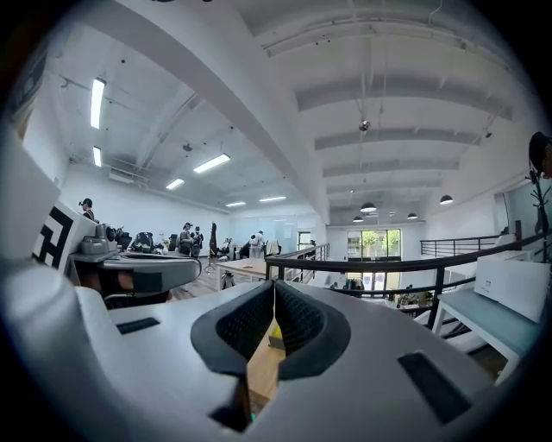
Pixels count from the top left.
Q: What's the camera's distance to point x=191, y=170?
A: roughly 4.432 meters
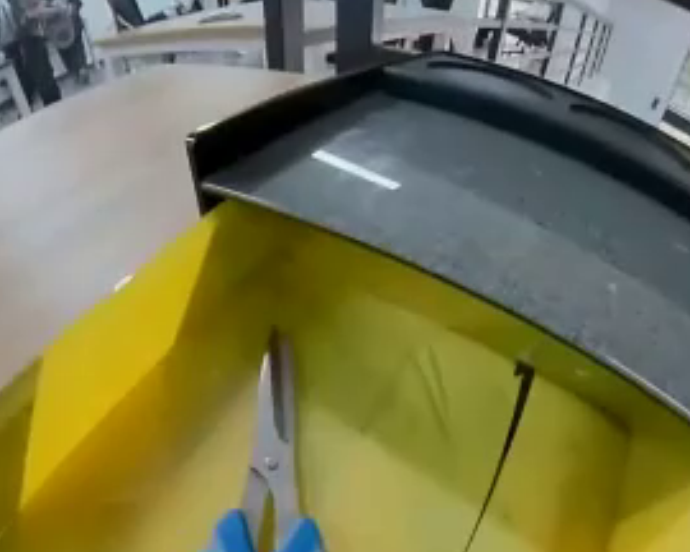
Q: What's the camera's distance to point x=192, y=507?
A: roughly 0.111 meters
